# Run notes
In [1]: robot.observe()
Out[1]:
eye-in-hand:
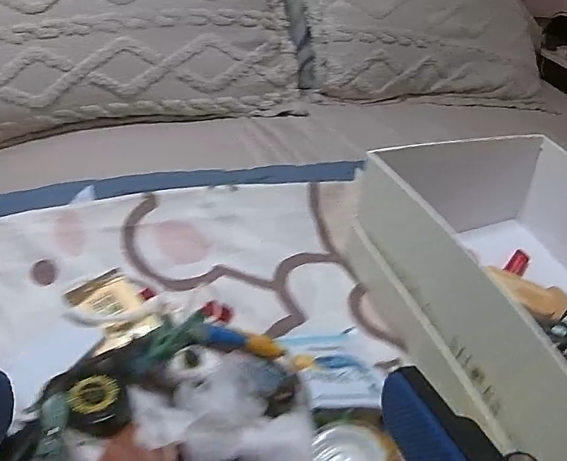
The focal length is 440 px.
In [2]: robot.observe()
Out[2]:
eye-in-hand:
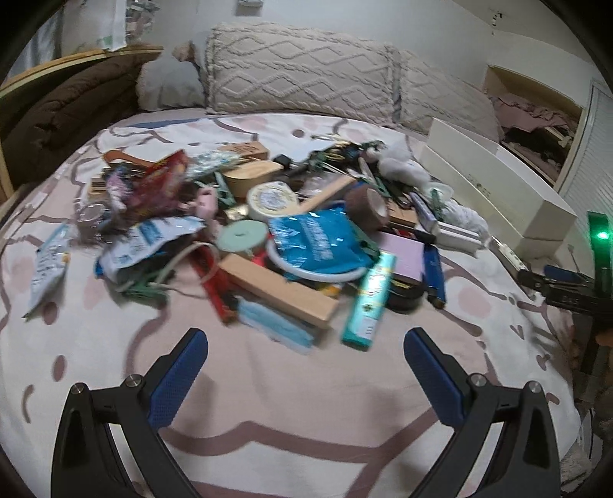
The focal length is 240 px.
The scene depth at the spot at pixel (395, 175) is 28cm.
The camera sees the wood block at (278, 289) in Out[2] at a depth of 15cm.
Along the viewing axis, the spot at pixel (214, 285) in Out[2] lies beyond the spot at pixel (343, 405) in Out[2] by 5cm.
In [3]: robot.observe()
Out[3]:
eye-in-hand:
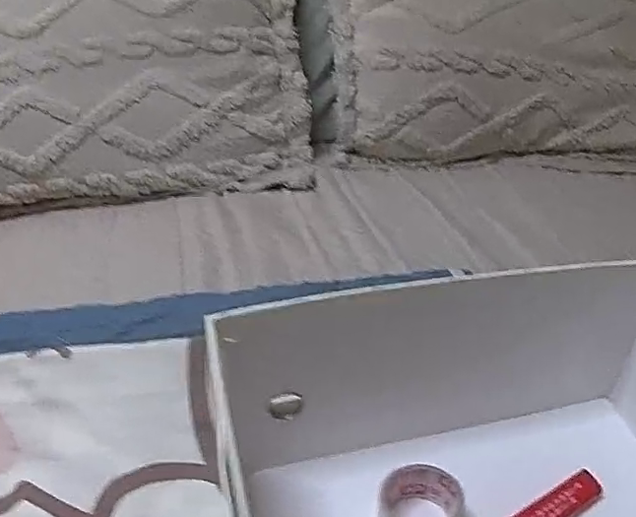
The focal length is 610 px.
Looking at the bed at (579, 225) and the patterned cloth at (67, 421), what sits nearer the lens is the patterned cloth.
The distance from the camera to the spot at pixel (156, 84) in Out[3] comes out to 59cm.
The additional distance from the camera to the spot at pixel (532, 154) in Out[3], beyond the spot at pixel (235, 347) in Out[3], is 45cm.
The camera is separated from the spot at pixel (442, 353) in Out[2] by 8cm.
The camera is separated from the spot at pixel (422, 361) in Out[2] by 8cm.
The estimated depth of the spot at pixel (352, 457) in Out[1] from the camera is 22cm.
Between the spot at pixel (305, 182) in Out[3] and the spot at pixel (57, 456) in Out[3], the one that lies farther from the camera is the spot at pixel (305, 182) in Out[3].
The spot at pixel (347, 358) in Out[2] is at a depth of 14cm.
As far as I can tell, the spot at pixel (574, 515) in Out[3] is 29cm from the camera.
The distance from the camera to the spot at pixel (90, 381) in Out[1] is 25cm.
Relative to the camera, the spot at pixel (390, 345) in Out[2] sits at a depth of 15cm.
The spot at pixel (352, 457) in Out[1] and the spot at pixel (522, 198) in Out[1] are 40cm apart.
